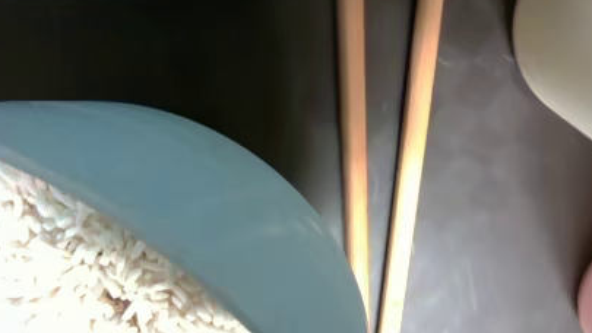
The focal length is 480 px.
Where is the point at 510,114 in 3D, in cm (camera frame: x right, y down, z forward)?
(6.5, -1.6, 13.7)

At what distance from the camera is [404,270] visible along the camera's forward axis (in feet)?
0.489

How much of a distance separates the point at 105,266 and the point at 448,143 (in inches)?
3.91

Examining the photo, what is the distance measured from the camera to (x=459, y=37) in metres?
0.131

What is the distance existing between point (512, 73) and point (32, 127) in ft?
0.391

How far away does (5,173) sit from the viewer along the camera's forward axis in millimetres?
115

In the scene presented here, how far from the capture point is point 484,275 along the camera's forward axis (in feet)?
0.505

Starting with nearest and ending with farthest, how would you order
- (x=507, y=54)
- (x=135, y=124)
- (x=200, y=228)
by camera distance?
(x=200, y=228) → (x=135, y=124) → (x=507, y=54)

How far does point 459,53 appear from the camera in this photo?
132mm

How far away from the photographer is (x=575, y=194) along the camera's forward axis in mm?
144

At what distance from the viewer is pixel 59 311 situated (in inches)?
4.92

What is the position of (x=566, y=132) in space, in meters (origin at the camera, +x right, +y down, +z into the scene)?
(0.084, -0.011, 0.138)

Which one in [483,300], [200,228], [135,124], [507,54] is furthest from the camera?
[483,300]

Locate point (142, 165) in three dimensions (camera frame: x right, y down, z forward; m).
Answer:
(-0.022, 0.000, 0.073)

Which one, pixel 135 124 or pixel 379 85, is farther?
pixel 379 85

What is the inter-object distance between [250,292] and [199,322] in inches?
2.56

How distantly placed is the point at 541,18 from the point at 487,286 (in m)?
0.091

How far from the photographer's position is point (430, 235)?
0.491 ft

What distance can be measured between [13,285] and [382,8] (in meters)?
0.117

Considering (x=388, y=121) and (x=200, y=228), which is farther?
(x=388, y=121)

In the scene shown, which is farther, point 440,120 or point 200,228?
point 440,120

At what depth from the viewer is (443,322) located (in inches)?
6.29

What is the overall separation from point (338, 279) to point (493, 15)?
0.290 feet
